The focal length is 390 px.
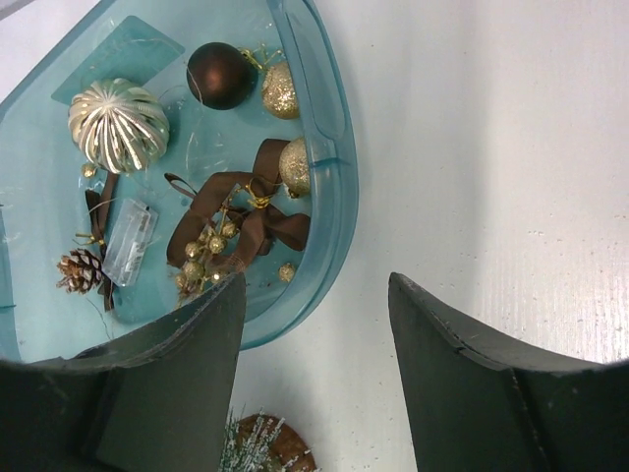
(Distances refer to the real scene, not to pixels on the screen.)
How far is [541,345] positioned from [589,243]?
0.198ft

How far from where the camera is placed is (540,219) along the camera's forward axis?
0.209m

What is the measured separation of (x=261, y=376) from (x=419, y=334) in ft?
0.727

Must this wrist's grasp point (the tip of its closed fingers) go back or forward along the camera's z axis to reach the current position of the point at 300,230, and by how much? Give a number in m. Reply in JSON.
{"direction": "forward", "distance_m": 0.110}

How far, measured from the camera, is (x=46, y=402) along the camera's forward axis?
0.152 feet

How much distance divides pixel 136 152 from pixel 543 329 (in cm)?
31.3

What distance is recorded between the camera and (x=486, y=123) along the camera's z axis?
225 mm

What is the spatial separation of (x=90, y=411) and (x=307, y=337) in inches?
9.19

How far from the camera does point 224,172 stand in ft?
0.951

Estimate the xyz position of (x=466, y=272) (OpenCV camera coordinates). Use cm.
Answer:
(9.2, 2.2, 22.7)

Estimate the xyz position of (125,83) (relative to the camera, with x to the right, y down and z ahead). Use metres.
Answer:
(-0.151, -0.124, 0.309)

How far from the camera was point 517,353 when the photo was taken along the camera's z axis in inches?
2.78

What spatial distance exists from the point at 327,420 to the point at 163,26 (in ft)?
1.017

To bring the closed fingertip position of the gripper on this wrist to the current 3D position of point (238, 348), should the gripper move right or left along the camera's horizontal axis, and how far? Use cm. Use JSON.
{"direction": "left", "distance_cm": 2.5}

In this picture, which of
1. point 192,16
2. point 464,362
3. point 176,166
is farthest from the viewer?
point 176,166

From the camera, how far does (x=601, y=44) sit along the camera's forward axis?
0.199m

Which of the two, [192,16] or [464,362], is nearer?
[464,362]

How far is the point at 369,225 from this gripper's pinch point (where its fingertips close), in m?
0.119

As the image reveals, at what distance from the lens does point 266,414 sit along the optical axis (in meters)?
0.292

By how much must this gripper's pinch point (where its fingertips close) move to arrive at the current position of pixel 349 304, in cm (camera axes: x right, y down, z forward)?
(2.6, 3.0, 11.4)

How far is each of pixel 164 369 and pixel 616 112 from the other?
0.240 meters

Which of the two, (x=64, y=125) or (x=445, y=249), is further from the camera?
(x=64, y=125)

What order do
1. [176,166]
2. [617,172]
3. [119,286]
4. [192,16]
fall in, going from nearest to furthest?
1. [617,172]
2. [192,16]
3. [176,166]
4. [119,286]

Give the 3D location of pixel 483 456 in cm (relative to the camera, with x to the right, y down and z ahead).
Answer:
(3.1, 4.0, 6.8)

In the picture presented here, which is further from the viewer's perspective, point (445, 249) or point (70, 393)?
point (445, 249)

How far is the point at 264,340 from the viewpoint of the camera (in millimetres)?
200

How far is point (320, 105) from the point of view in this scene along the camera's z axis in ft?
0.626
